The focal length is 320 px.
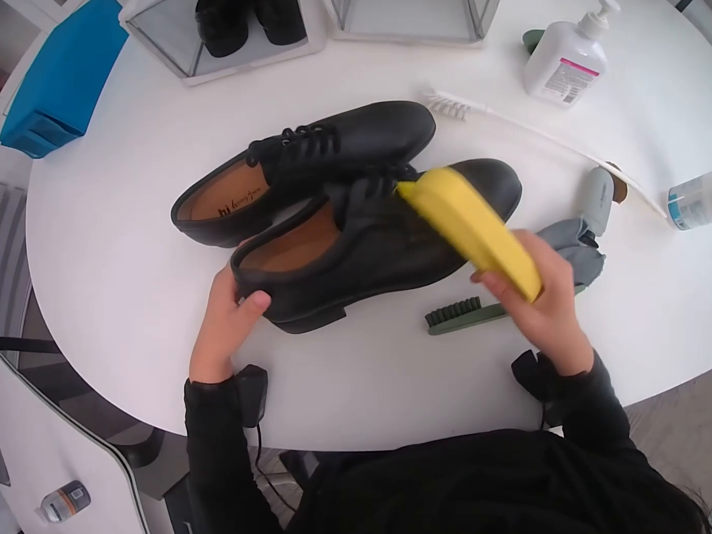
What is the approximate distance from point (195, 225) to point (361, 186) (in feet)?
0.528

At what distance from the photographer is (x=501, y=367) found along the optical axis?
0.963ft

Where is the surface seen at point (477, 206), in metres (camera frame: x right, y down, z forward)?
(0.081, -0.042, 0.198)

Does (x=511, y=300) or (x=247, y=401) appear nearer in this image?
(x=511, y=300)

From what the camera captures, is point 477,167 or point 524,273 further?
point 477,167

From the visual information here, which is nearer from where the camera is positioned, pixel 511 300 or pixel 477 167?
pixel 511 300

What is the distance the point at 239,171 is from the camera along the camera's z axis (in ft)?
1.065

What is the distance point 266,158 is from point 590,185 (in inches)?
15.26

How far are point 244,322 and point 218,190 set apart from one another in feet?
0.517

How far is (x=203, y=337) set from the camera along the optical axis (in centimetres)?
27.8

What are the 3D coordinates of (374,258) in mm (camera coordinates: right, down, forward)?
(16, -7, 269)

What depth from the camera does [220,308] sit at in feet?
0.886

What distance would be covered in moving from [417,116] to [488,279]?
0.645 ft

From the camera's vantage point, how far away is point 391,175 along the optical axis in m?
0.251

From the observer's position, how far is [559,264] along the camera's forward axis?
0.213 meters

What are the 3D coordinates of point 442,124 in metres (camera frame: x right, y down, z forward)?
(0.099, -0.169, 0.334)

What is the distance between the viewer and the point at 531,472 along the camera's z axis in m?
0.163

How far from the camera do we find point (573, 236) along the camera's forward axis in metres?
0.308

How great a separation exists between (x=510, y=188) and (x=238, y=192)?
0.943 feet

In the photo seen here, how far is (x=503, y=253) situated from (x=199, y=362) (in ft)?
0.956

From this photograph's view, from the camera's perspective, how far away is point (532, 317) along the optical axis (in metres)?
0.224
